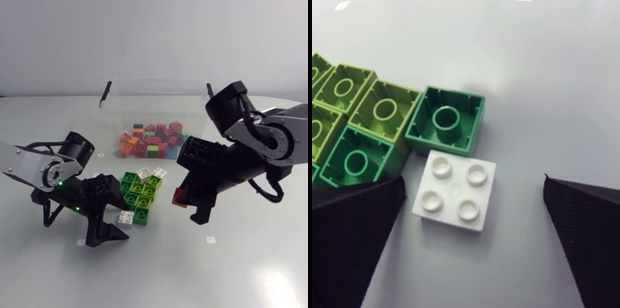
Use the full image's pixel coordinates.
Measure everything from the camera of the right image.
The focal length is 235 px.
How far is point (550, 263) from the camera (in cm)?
9.7
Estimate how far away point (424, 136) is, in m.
0.121
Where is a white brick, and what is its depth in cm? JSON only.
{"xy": [455, 191], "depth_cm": 9.8}
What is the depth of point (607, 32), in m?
0.180
